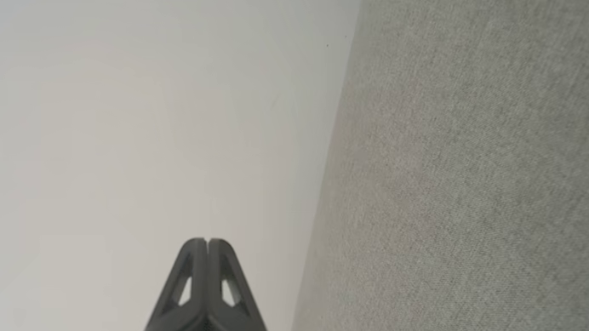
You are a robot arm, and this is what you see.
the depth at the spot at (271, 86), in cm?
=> ~54.0 centimetres.
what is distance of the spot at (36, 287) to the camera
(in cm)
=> ~52.6 centimetres.
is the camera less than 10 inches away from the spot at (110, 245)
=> No.
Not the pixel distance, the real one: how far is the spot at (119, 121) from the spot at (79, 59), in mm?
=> ~87 millimetres.
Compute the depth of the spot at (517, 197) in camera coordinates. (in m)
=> ~0.178 metres.
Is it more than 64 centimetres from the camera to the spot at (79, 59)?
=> No.
